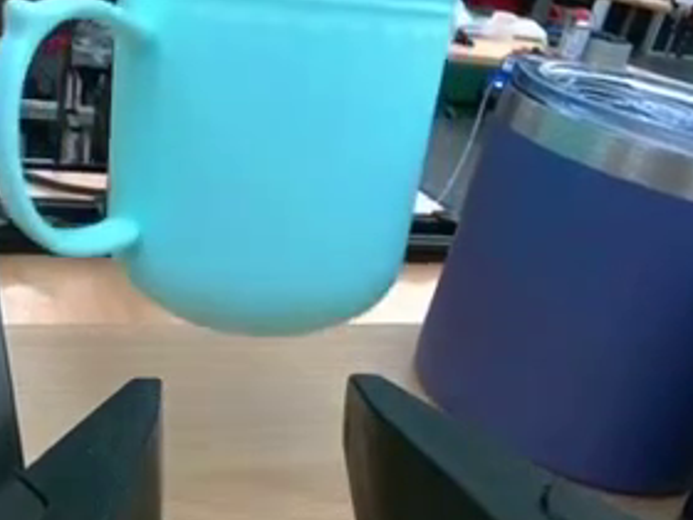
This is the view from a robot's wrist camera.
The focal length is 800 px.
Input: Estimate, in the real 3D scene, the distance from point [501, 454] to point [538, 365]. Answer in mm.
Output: 171
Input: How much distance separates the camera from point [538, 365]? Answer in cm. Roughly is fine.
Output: 25
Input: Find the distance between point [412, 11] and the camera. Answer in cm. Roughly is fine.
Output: 18
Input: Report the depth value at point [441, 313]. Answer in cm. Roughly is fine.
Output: 27
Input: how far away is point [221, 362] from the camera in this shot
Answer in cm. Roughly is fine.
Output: 27
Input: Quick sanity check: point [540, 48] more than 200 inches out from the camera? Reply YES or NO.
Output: NO
